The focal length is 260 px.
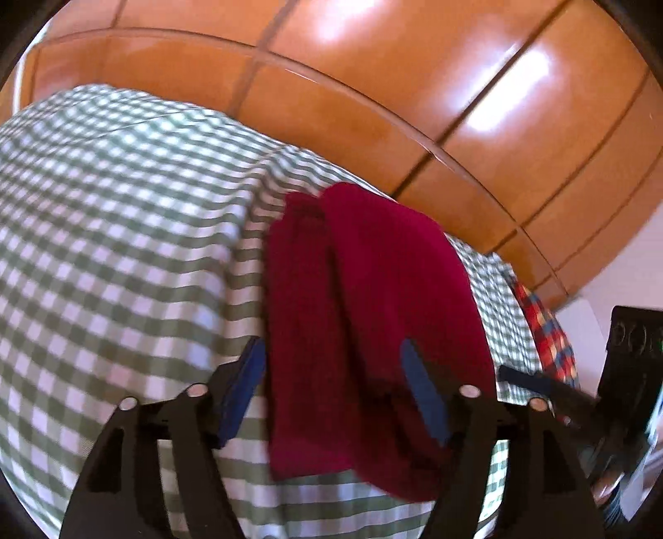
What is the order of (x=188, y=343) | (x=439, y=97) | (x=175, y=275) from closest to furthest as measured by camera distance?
(x=188, y=343) < (x=175, y=275) < (x=439, y=97)

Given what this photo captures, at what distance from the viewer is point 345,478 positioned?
152 millimetres

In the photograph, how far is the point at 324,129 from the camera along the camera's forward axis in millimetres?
453

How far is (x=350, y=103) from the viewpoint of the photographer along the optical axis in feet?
1.35

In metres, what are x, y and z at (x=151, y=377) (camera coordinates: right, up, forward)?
(-0.115, -0.065, 0.126)

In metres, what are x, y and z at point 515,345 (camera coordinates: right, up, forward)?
(0.437, -0.165, 0.475)

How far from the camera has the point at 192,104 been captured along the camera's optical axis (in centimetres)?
34.8

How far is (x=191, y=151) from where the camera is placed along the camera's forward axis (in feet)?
0.92

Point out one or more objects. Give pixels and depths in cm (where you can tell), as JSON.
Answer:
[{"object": "table", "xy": [116, 232], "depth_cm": 16.8}, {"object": "red cloth", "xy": [372, 315]}]

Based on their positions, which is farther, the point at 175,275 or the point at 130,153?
the point at 130,153

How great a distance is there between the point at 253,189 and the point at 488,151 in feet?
1.71

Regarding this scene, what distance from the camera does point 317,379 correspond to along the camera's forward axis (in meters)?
0.17

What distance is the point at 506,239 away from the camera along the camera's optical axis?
0.65m

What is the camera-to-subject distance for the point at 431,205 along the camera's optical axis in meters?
0.58

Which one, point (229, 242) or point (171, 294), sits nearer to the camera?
point (171, 294)

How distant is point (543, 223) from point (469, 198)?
0.32 m

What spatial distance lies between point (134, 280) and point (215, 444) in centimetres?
16.3
